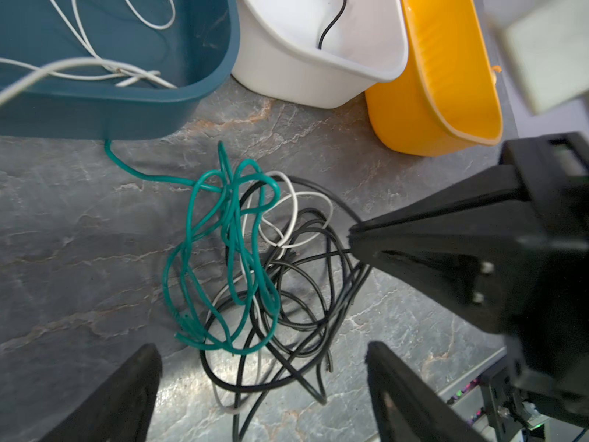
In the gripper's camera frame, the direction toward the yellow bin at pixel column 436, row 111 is up.
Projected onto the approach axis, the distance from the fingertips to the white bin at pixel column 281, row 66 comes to 5.2 in.
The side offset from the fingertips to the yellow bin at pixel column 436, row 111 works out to 6.2 in right.
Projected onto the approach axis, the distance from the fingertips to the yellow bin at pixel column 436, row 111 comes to 6.6 in.
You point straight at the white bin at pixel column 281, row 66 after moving 0.7 in right and 3.8 in up.
